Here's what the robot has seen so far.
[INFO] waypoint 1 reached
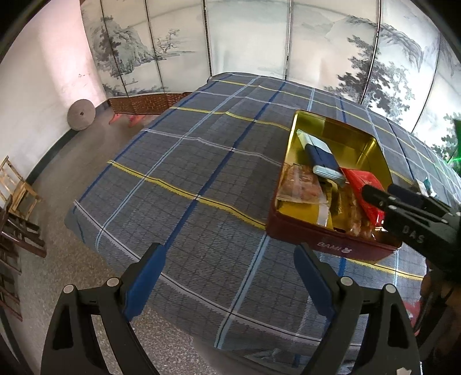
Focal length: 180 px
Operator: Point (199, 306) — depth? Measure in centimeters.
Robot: 15.3 cm.
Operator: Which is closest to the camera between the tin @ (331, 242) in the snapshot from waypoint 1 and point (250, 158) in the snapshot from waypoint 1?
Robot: The tin @ (331, 242) in the snapshot from waypoint 1.
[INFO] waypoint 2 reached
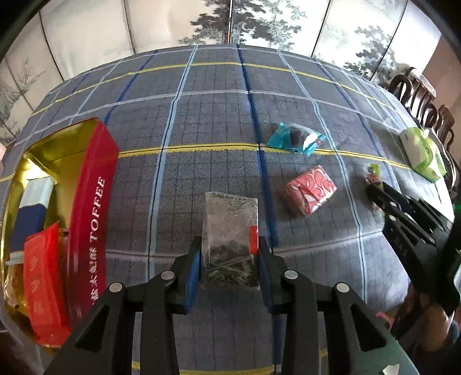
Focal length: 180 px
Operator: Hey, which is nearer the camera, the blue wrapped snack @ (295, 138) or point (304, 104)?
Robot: The blue wrapped snack @ (295, 138).
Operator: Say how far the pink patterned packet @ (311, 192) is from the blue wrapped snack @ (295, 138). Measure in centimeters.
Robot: 6.3 cm.
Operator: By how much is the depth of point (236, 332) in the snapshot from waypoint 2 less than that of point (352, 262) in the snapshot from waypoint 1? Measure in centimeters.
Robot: 6.1 cm.
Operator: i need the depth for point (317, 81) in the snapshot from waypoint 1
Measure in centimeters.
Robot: 80.6 cm.
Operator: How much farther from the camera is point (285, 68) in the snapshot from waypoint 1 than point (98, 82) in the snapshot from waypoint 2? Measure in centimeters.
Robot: 58.2 cm.
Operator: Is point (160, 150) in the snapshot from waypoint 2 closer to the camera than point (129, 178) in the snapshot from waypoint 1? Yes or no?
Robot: Yes.
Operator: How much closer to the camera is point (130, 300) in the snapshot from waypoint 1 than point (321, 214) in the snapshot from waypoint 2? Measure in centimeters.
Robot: 9.9 cm.
